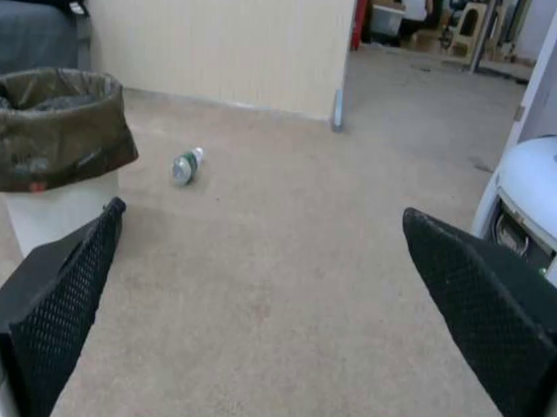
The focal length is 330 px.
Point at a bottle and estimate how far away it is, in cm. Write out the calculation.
Pixel: (187, 167)
Edge pixels: (175, 159), (197, 170)
Size in pixels = √((197 - 175)² + (170 - 159)²) = 25 px
Real size ≈ 7.3 cm
Distance = focal length · real size / size in pixels = 330 · 7.3 / 25 = 96.4 cm
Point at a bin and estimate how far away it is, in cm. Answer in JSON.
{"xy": [49, 152], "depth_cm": 51.1}
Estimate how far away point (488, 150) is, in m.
1.367
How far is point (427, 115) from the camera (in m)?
1.712
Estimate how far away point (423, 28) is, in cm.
457.9
